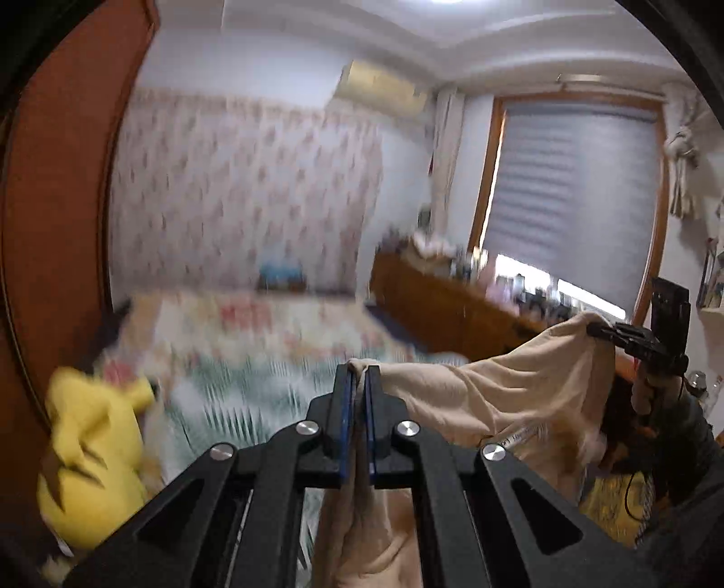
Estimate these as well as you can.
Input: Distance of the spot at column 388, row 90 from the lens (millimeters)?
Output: ~1789 millimeters
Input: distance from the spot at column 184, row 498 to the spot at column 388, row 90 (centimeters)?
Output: ~249.2 centimeters
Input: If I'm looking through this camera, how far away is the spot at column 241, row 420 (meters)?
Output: ~0.349 meters
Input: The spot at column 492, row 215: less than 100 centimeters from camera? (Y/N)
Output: N
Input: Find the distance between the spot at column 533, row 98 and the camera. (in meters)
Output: ~1.406 meters
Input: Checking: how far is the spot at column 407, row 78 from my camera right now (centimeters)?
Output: ~191.5 centimeters
